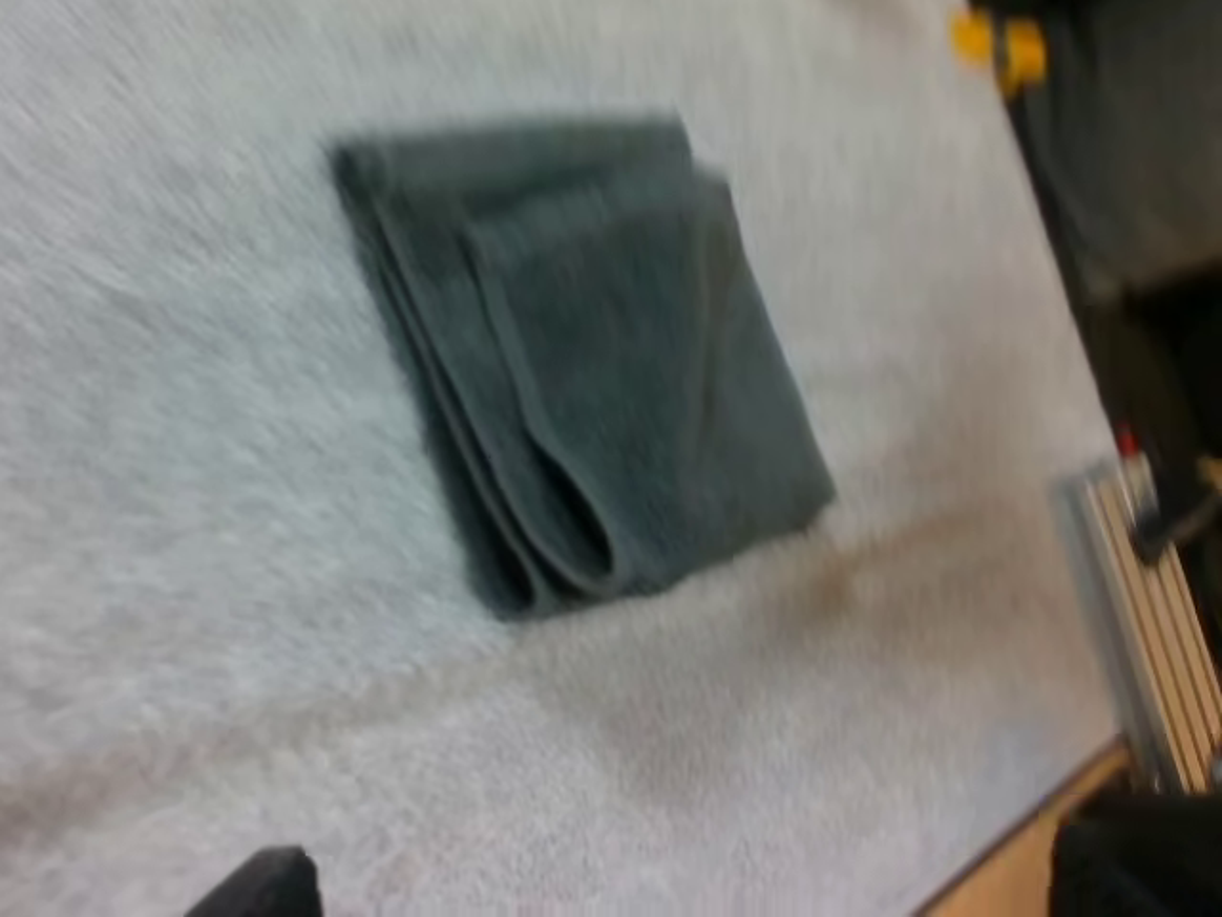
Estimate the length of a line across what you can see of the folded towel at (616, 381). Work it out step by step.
Actual size ≈ 14.3 cm
Edge pixels: (506, 124), (698, 570)
Size in pixels = sqrt((698 - 506)^2 + (570 - 124)^2) = 486 px
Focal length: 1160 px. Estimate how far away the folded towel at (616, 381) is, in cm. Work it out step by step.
Distance from the camera = focal length * actual size / size in pixels = 1160 * 14.3 / 486 = 34.1 cm
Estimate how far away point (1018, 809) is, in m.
0.453
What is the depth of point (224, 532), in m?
0.256
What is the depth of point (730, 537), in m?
0.361
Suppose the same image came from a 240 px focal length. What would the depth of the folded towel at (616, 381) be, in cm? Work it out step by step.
Distance from the camera = focal length * actual size / size in pixels = 240 * 14.3 / 486 = 7.1 cm
